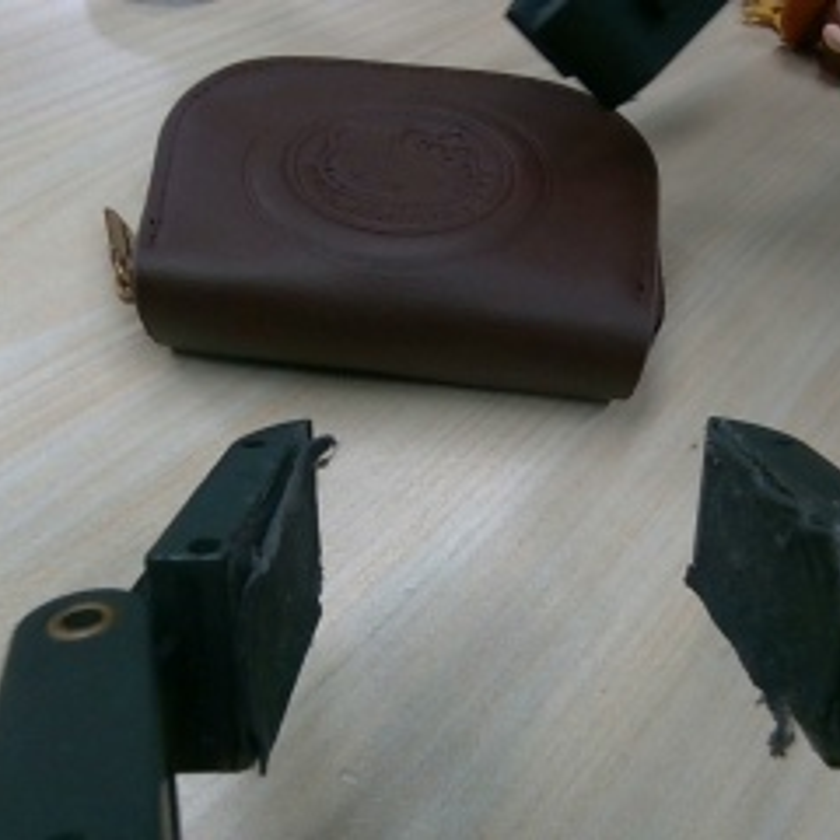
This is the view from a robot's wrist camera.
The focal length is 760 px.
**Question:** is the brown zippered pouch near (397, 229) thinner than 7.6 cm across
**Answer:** No.

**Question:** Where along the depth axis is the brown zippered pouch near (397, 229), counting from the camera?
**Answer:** Around 0.149 m.

